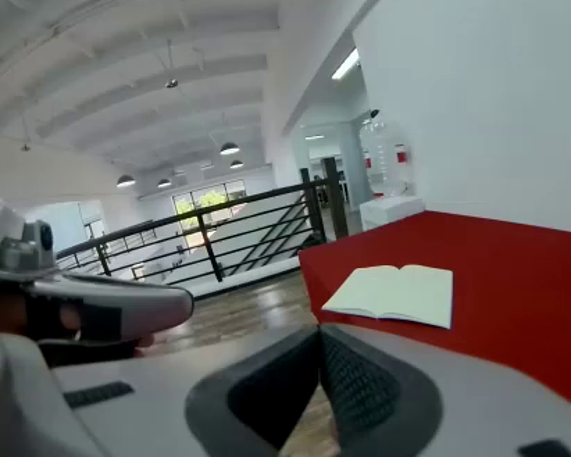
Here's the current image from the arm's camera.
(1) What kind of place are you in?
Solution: An upper floor of a large indoor space
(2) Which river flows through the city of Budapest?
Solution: The Danube flows through Budapest.
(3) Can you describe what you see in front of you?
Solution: I see an open book with blank-looking pages on a red surface, with my gripper in the foreground and a black railing, hanging lamps and a large clear bottle in the bright room beyond.
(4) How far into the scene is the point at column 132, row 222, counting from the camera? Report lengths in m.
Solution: The camera is 6.45 metres from the point at column 132, row 222.
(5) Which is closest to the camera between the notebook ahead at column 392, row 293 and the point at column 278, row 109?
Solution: The notebook ahead at column 392, row 293 is closer.
